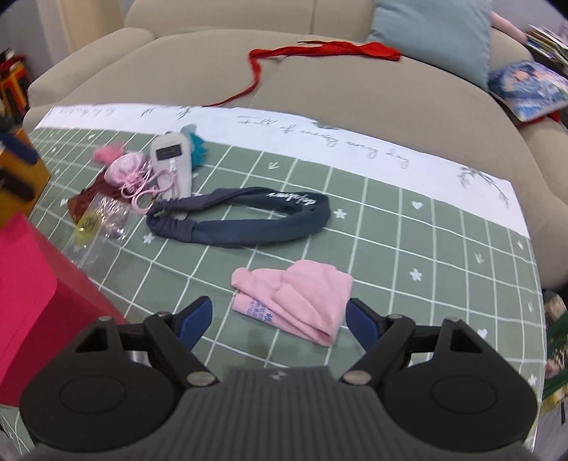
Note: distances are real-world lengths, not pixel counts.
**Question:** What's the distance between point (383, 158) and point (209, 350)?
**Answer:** Somewhere around 327 mm.

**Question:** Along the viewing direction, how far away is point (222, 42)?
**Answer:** 657 mm.

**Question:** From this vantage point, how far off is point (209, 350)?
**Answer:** I'd estimate 208 mm.

